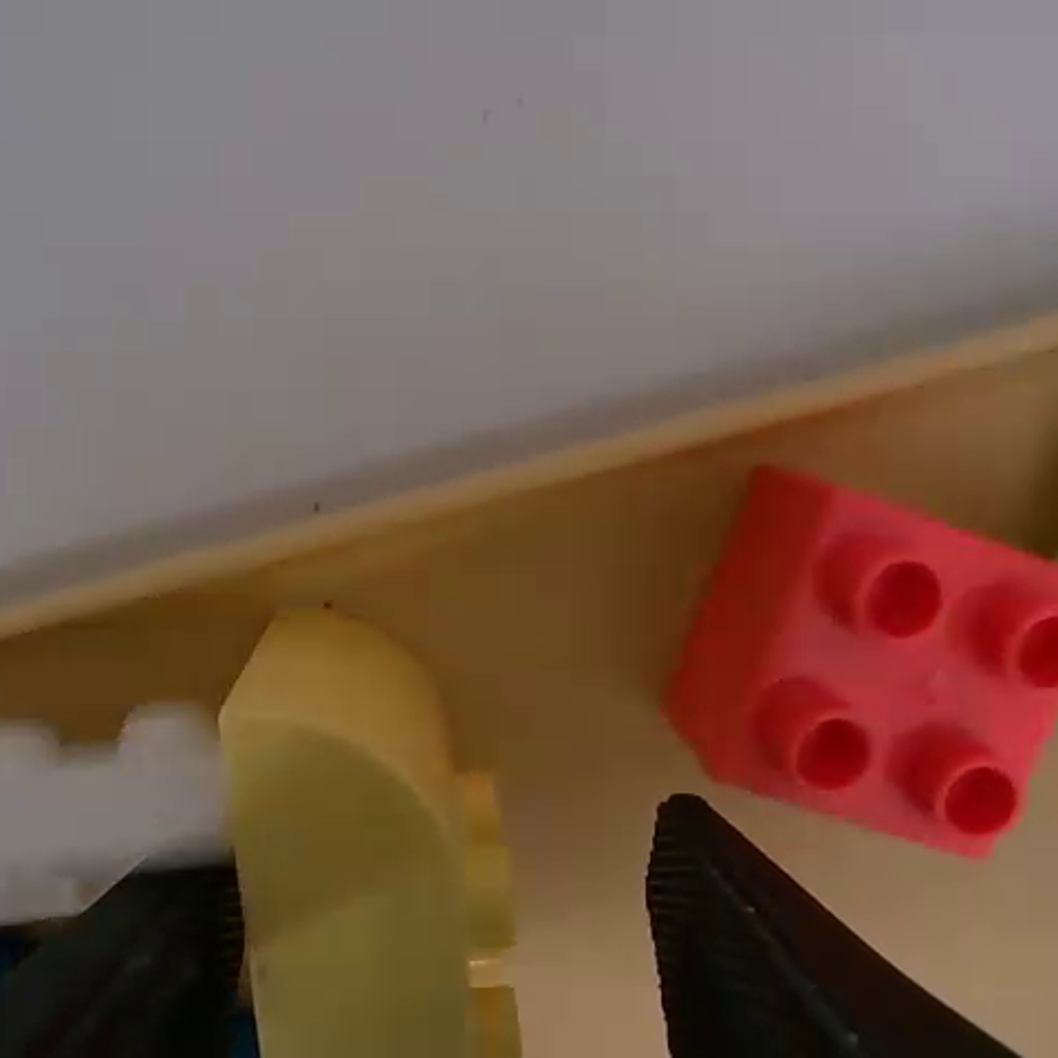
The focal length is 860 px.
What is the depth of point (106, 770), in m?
0.090
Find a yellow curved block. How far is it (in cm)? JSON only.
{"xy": [373, 860], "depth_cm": 7.6}
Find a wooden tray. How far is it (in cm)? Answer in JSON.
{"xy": [541, 578], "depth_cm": 10.4}
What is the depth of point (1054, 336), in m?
0.092
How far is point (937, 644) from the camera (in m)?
0.087
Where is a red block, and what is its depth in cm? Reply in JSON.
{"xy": [882, 666], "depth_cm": 8.7}
